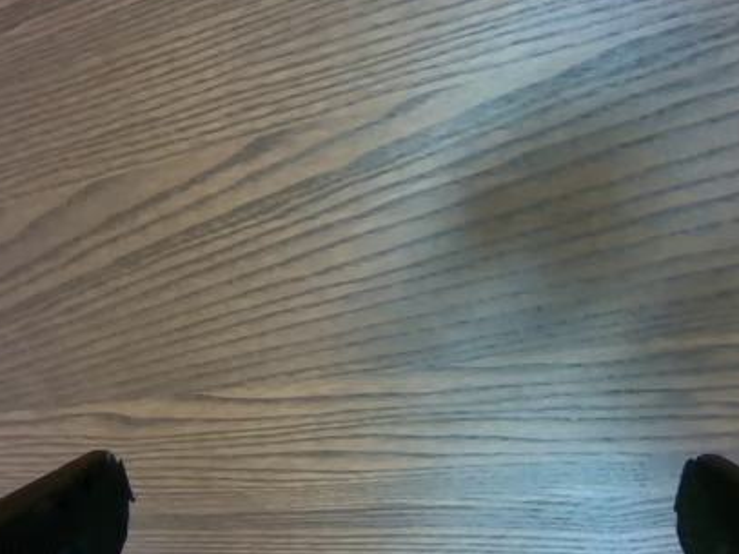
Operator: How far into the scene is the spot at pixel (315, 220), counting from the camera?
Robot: 0.274 m.
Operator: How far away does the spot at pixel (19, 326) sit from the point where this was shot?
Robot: 0.349 m.
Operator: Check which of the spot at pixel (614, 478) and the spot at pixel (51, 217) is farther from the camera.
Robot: The spot at pixel (51, 217).
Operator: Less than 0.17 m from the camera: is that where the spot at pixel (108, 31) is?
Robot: No.
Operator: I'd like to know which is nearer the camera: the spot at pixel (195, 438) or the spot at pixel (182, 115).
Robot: The spot at pixel (182, 115).
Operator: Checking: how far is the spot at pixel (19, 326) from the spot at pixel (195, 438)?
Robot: 0.124 m.
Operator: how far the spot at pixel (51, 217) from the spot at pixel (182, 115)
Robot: 0.100 m.
